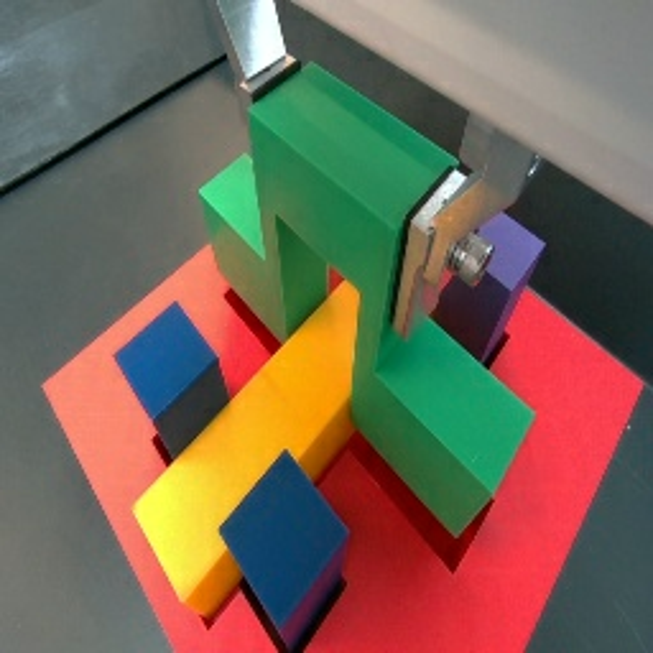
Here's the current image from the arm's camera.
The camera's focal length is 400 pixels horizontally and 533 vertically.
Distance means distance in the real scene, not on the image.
Input: Say how far pixel (195, 580) is from pixel (470, 309).
Output: Approximately 150 millimeters.
Input: Say how far pixel (243, 409) is from pixel (516, 406).
Output: Approximately 109 millimeters.
Input: Say how far pixel (506, 159) is from pixel (414, 628).
Output: Approximately 142 millimeters.
Input: What depth does the camera see pixel (414, 628) at?
Output: Approximately 162 millimeters.
Input: Camera-to-pixel (506, 159) range?
Output: Approximately 89 millimeters.
